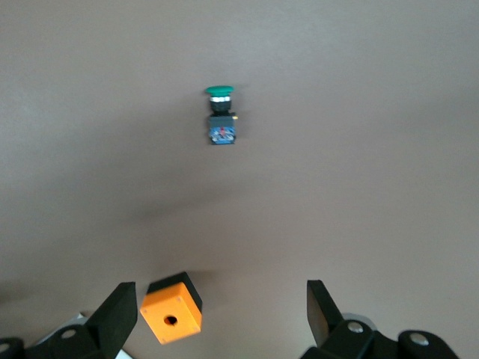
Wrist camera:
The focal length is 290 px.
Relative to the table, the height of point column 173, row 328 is 0.063 metres.
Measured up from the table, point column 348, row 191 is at 0.000 metres.
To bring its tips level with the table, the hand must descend 0.294 metres.
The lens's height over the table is 0.429 metres.
